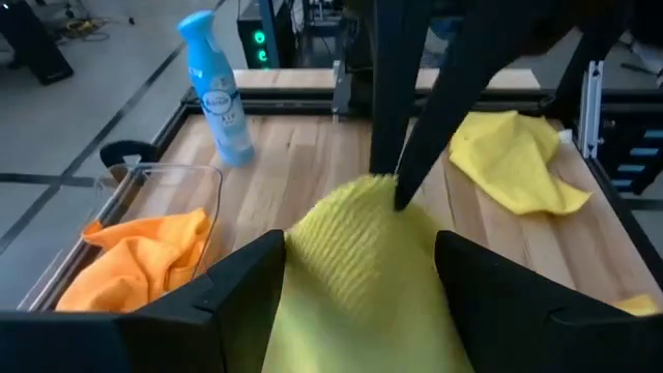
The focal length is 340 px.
Distance from the claw tips to the orange towel seen at (x=152, y=247) is estimated at 36.1 centimetres.
